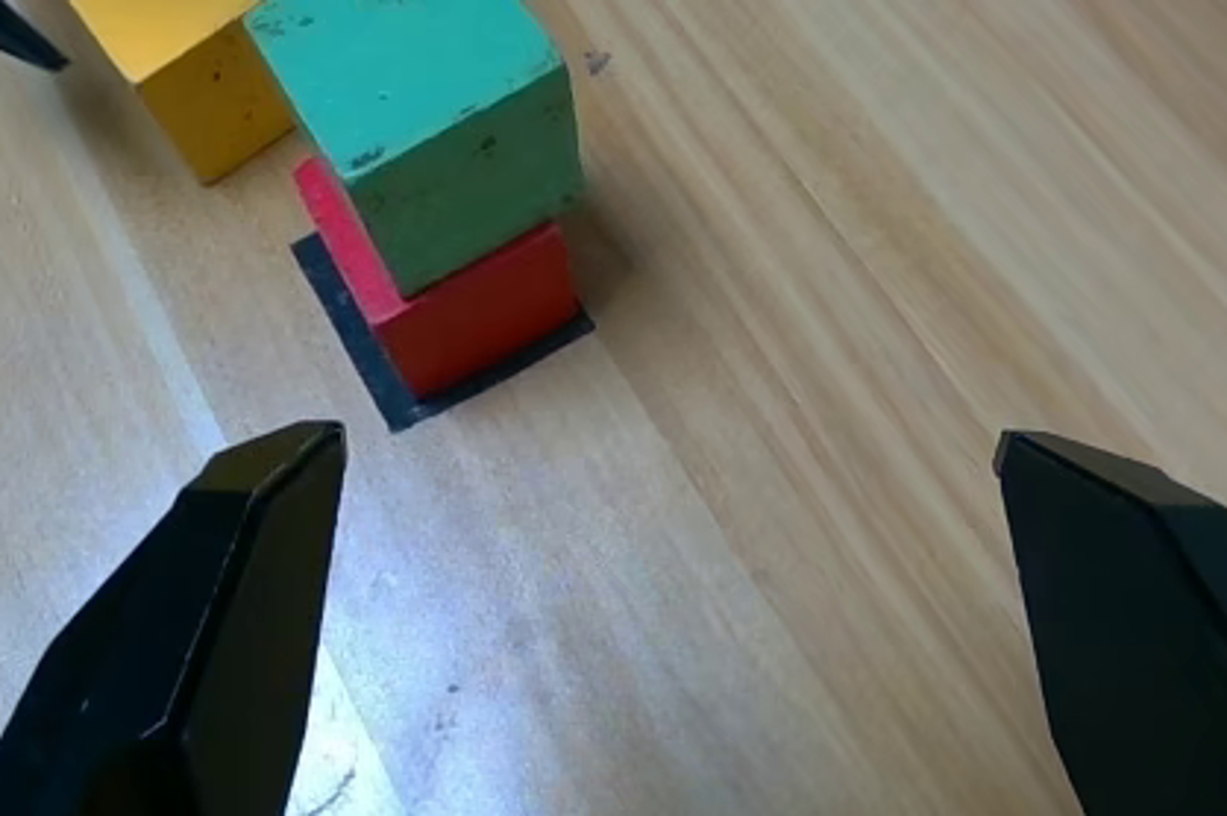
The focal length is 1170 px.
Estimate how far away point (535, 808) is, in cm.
21.5
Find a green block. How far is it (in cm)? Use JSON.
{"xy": [418, 66], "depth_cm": 18.2}
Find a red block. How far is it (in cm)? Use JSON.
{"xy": [462, 324], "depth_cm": 22.9}
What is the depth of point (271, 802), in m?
0.100
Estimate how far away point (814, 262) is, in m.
0.251
